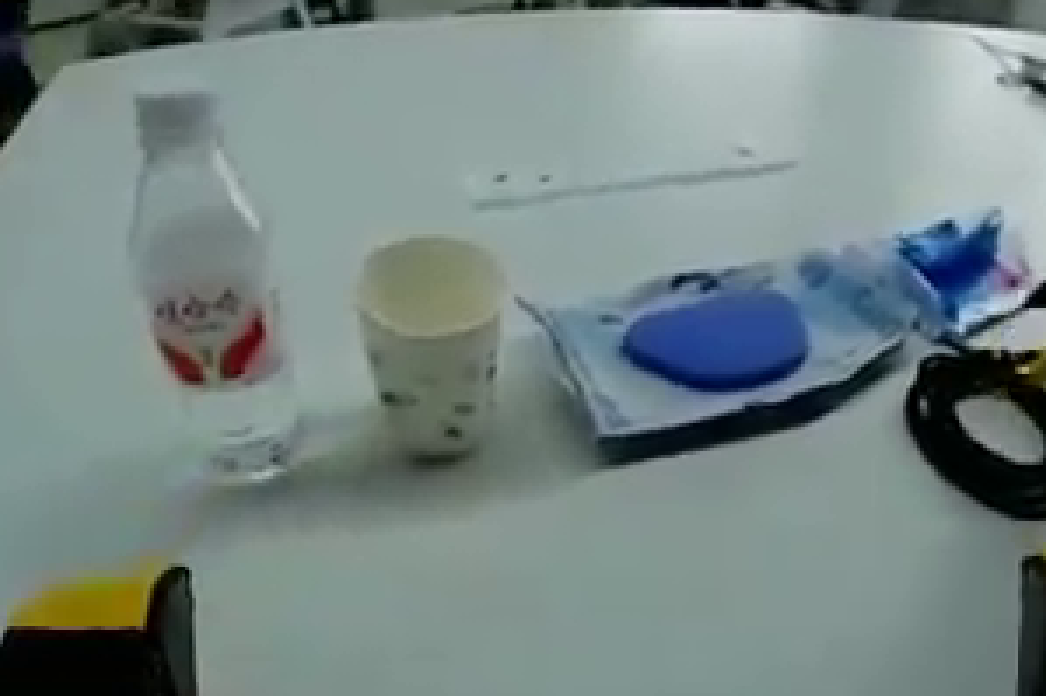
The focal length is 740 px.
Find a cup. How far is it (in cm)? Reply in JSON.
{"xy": [428, 295], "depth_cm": 33.6}
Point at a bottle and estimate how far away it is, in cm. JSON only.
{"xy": [197, 232], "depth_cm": 23.5}
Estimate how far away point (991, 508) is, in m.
0.309
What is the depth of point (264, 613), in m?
0.243
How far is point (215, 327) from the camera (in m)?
0.248
